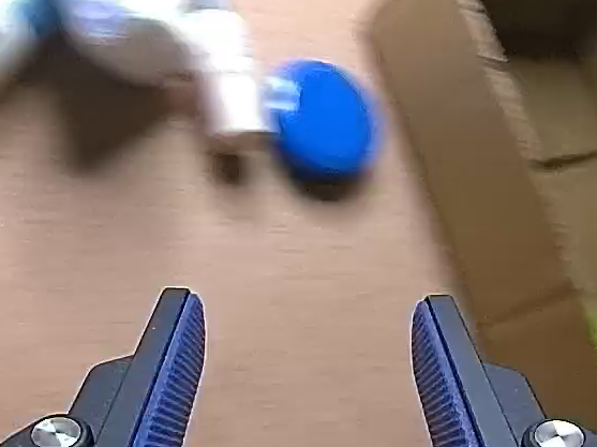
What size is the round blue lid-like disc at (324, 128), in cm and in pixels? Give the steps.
Physical span ≈ 5.0 cm
Edges: (311, 60), (334, 179)
Apparent span = √((334 - 311)² + (179 - 60)²) = 121 px
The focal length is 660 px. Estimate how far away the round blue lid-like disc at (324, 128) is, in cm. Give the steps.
Depth = focal length · physical span / apparent span = 660 · 5.0 / 121 = 27.3 cm
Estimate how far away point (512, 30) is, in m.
0.342
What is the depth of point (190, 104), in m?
0.247
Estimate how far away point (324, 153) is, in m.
0.251
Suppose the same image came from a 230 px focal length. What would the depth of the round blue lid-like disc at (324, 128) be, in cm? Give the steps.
Depth = focal length · physical span / apparent span = 230 · 5.0 / 121 = 9.5 cm
